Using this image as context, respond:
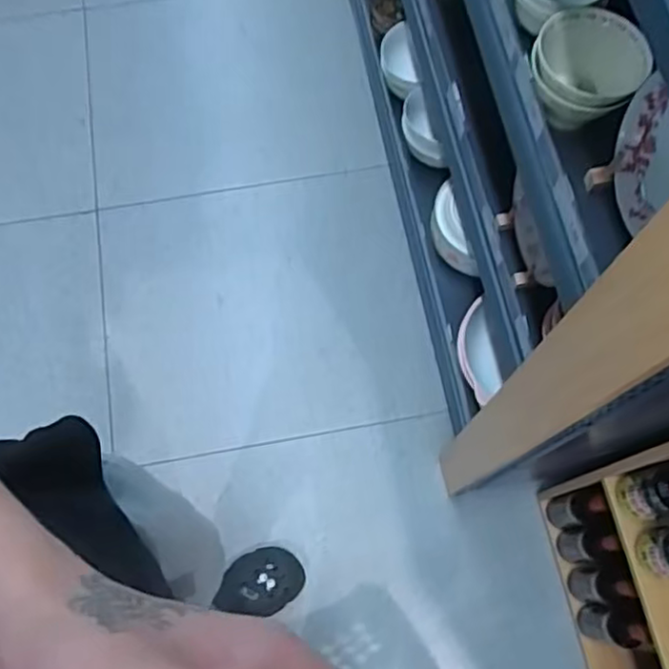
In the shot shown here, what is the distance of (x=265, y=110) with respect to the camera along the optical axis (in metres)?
1.69

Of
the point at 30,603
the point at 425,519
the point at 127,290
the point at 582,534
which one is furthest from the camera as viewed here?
the point at 127,290

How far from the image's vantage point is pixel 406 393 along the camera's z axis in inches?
56.84

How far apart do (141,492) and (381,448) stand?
2.954ft

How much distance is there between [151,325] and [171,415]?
22.5cm

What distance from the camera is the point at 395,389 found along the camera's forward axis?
4.771 ft

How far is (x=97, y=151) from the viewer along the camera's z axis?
5.410 ft

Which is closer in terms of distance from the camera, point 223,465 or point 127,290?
point 223,465

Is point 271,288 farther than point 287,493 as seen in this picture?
Yes

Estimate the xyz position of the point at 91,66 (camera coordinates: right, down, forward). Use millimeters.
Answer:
(-615, -681, 1723)

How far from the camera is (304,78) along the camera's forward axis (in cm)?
173.7

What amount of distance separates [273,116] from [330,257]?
0.41 metres

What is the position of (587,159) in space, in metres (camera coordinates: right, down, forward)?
(0.318, -0.219, 0.836)

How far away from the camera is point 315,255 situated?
1.58m

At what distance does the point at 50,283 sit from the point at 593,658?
1386mm

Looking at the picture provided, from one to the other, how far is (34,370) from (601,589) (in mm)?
1200

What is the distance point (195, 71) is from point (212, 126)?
172 millimetres

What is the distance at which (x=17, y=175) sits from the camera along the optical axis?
1.65m

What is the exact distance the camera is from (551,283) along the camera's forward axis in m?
1.02

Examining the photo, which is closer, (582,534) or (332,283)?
(582,534)

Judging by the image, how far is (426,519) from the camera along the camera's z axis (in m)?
1.39

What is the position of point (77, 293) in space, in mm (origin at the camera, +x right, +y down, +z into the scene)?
(-582, -92, 1538)

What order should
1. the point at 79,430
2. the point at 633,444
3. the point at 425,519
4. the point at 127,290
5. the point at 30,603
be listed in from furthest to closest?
the point at 127,290, the point at 425,519, the point at 633,444, the point at 79,430, the point at 30,603
